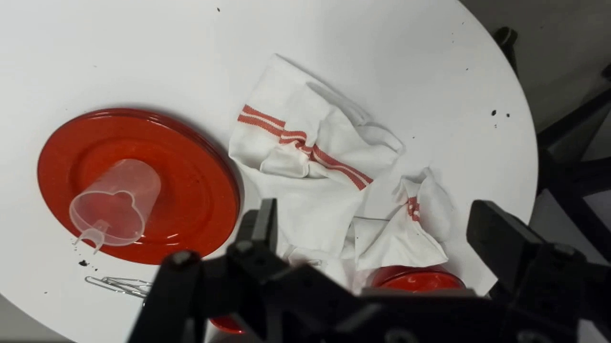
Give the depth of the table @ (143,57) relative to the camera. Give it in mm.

about 396 mm

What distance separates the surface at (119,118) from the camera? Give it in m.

about 0.405 m

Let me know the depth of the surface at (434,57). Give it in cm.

about 38.9 cm

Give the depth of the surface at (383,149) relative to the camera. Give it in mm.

about 449 mm

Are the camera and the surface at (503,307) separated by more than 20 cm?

nope

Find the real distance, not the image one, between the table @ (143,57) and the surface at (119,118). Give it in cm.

about 7.6 cm

